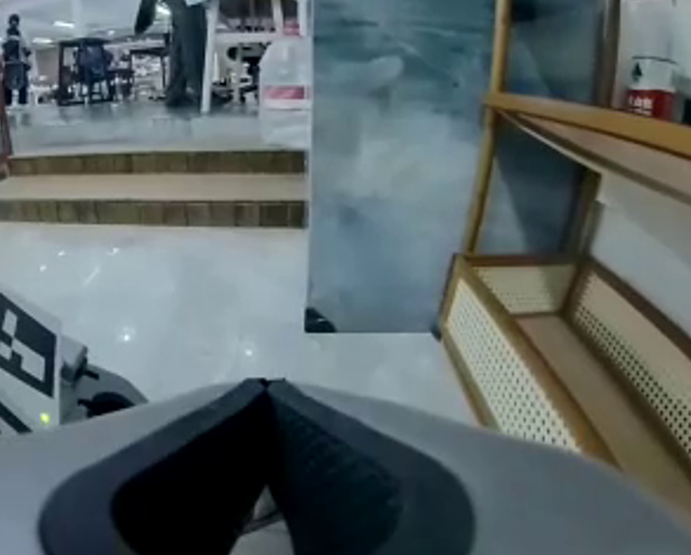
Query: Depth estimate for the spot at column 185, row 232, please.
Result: Around 41.8 inches
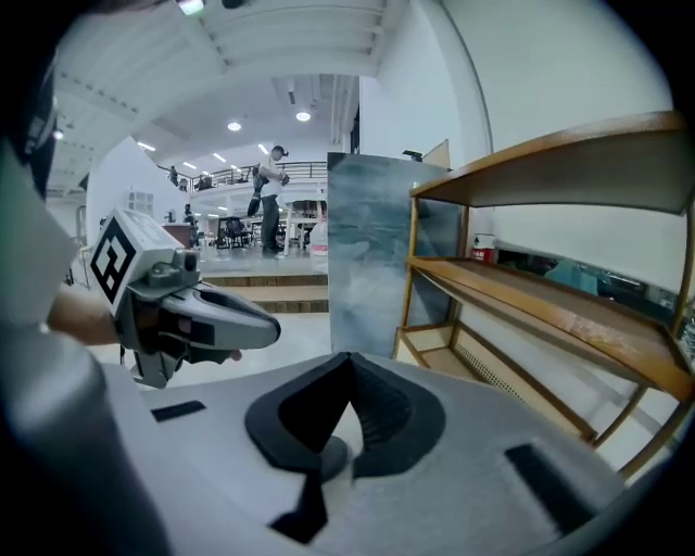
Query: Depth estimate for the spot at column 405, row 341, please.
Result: Around 20.6 inches
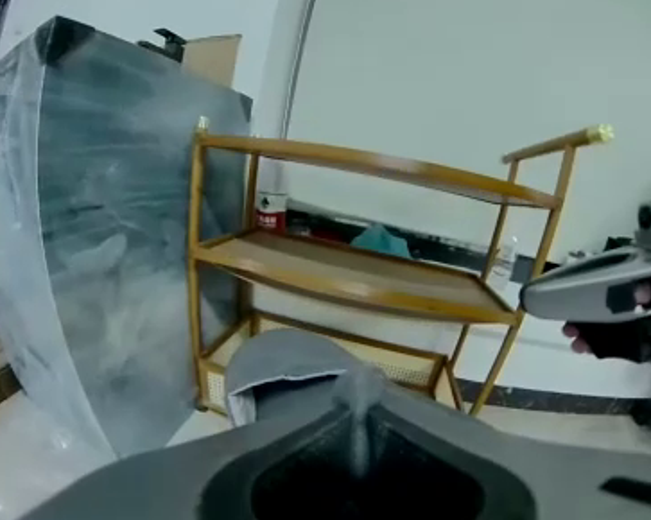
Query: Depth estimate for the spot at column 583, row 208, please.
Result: Around 27.8 inches
